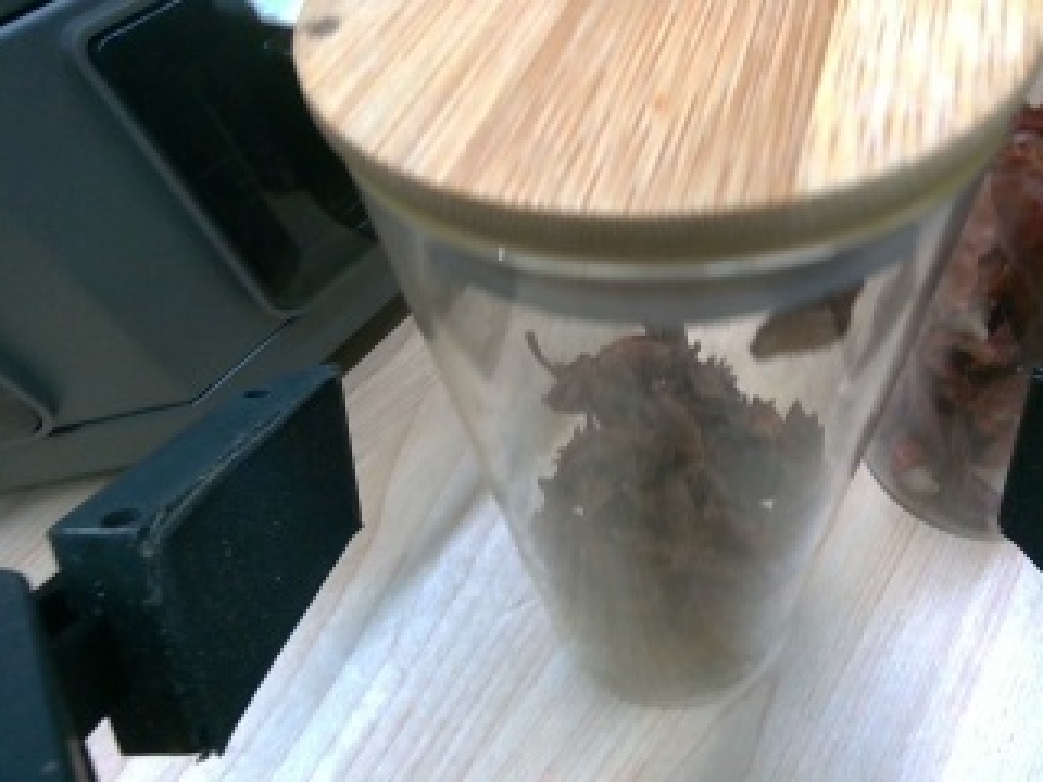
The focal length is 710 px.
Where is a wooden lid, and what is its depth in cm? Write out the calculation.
Position in the image: (637, 128)
Edges: (324, 128), (1002, 128)
Apparent size = 1002 - 324 = 678 px
True size ≈ 5.1 cm
Distance from the camera = focal length · true size / apparent size = 710 · 5.1 / 678 = 5.3 cm
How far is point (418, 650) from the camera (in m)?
0.18
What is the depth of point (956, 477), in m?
0.18
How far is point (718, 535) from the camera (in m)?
0.09
